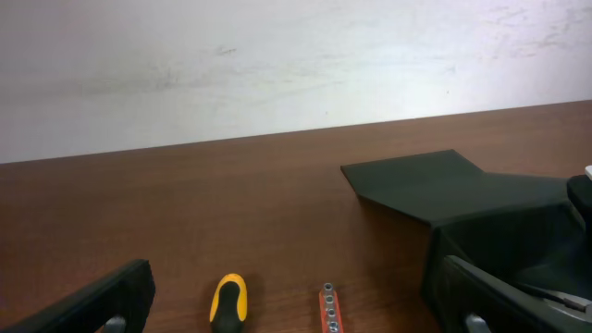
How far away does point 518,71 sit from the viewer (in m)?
0.63

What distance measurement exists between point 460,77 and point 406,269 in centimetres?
48.8

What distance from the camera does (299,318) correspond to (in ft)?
0.87

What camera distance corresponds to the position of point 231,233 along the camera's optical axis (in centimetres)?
36.6

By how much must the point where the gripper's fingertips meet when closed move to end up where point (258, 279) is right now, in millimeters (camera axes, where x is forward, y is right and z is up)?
(208, -38, -80)

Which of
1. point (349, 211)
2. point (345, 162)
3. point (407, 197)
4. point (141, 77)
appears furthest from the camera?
point (141, 77)

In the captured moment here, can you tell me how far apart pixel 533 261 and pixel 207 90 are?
53.6 cm

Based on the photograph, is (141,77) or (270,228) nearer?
(270,228)

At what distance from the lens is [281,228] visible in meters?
0.37

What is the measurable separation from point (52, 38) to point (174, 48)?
7.47 inches

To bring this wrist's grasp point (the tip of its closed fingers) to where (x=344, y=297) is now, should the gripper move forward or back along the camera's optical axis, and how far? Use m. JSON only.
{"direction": "forward", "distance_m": 0.186}

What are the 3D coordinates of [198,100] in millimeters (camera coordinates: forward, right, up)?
(568, -186, 127)

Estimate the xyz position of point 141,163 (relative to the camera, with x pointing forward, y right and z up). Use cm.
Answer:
(53.8, -27.9, 0.7)

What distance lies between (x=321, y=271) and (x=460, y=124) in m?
0.47

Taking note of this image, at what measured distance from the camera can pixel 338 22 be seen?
0.54 meters

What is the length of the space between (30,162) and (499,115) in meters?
0.96

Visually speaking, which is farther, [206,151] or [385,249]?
[206,151]

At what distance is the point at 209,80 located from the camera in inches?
21.79

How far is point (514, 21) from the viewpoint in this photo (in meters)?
0.58

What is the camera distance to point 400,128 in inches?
24.03

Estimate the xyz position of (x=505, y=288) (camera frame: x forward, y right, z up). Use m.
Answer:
(0.070, 0.049, -0.028)

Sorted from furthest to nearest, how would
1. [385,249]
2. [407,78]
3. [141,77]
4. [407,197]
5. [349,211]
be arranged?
[407,78] > [141,77] > [349,211] > [407,197] > [385,249]

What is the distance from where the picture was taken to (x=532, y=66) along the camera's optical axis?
24.87 inches

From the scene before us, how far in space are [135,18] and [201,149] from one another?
0.796 ft

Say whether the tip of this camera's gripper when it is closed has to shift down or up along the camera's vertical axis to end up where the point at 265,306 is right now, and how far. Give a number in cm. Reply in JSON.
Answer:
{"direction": "down", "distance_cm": 9.5}

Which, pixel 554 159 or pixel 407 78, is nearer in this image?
pixel 554 159

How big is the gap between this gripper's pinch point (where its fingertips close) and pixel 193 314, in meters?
0.23
